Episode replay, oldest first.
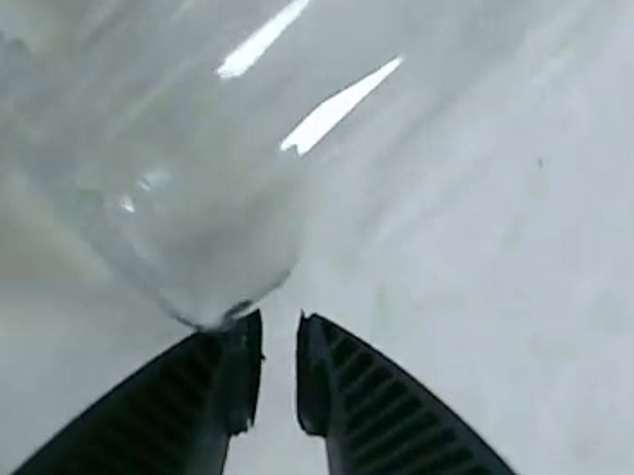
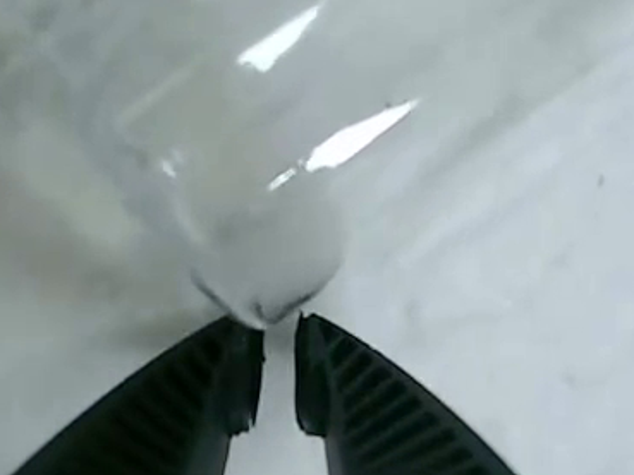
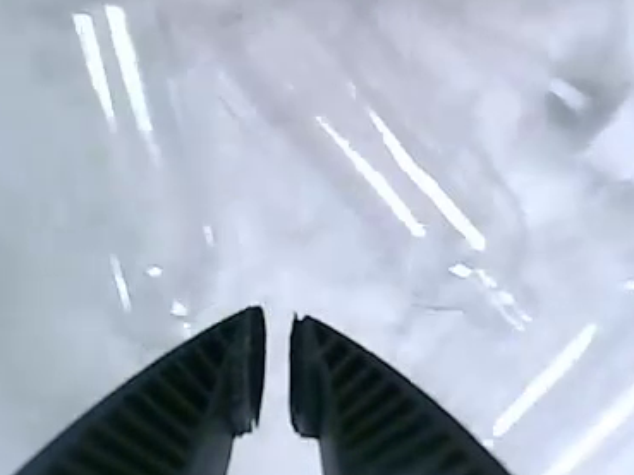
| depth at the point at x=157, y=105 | 22 centimetres |
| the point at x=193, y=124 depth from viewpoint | 22 centimetres |
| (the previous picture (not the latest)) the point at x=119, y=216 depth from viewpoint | 12 centimetres |
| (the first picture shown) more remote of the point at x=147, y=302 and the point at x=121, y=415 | the point at x=147, y=302 |
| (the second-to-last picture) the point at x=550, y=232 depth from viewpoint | 13 centimetres |
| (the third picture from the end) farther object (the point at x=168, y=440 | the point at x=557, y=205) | the point at x=557, y=205 |
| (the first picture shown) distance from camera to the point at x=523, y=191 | 14 centimetres |
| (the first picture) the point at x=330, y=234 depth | 14 centimetres |
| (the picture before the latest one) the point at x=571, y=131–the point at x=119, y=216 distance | 7 centimetres |
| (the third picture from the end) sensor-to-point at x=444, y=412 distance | 11 centimetres |
